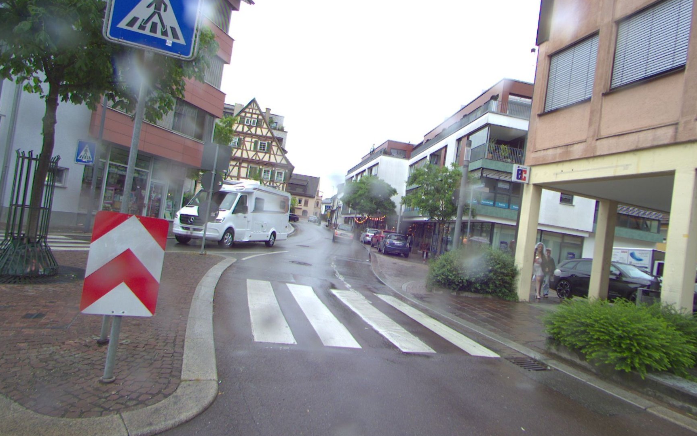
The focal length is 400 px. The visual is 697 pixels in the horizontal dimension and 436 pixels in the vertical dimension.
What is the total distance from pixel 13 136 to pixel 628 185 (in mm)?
18223

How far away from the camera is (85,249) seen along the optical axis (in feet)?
33.2

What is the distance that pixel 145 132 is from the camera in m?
17.7

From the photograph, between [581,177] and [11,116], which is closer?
[581,177]

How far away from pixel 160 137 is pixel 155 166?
2835 millimetres

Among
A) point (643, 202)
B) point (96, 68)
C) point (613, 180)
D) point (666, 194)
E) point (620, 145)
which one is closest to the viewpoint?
point (96, 68)

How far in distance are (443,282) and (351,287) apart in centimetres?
257

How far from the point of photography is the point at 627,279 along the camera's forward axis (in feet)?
37.1

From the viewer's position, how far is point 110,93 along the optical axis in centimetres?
715

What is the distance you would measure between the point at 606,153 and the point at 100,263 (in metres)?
10.6

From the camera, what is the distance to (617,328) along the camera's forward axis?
5271 millimetres

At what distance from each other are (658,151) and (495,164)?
63.0 ft

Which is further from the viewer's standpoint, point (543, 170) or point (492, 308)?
point (543, 170)

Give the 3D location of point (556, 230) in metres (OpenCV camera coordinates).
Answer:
(14.13, 0.84, 26.58)

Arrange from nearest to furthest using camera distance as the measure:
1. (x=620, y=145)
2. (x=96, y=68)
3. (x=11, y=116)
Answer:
(x=96, y=68), (x=620, y=145), (x=11, y=116)

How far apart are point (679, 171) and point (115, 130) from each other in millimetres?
18138

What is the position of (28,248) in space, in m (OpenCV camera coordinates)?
(-4.82, 0.44, 6.20)

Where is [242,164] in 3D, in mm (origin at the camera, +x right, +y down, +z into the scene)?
(-11885, -5782, 45471)

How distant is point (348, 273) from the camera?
13.1 m

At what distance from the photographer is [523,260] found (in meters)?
10.4

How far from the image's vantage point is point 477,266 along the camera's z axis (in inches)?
414

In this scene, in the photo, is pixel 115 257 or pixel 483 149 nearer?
pixel 115 257

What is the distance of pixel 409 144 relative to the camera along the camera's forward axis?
170 ft
